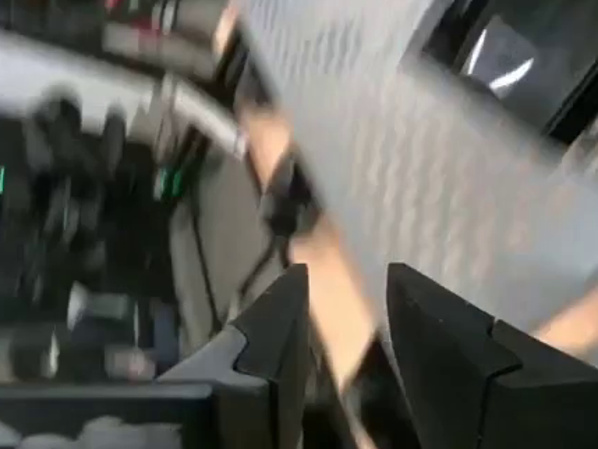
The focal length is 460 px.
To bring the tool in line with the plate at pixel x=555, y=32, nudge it right.
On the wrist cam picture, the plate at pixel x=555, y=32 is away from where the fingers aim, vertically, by 58 millimeters up.
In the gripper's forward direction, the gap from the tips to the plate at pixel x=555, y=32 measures 37 millimeters.
